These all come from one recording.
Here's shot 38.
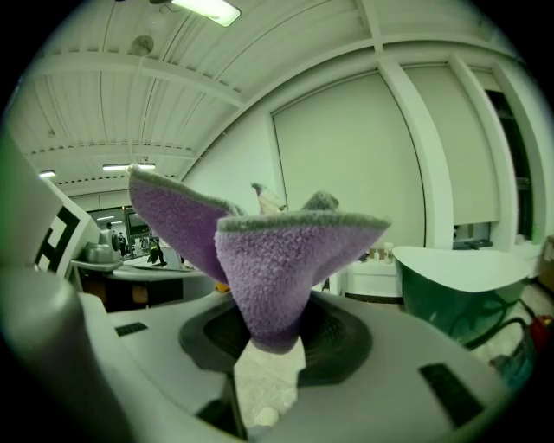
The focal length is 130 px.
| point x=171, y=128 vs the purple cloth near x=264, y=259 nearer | The purple cloth near x=264, y=259 |
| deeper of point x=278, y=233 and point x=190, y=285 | Point x=190, y=285 |
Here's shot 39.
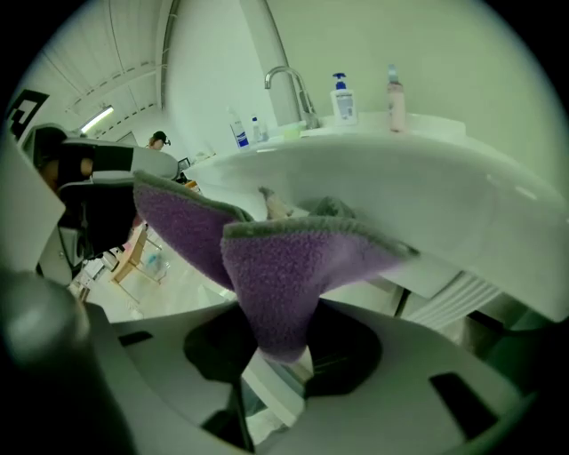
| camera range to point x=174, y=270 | 1.19 metres |
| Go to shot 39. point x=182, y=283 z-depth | 1.03 metres |
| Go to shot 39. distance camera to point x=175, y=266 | 1.24 metres |
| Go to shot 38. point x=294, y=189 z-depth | 1.59 metres |
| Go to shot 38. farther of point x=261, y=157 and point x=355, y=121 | Point x=261, y=157 |
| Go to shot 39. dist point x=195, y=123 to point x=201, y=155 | 0.47 metres |
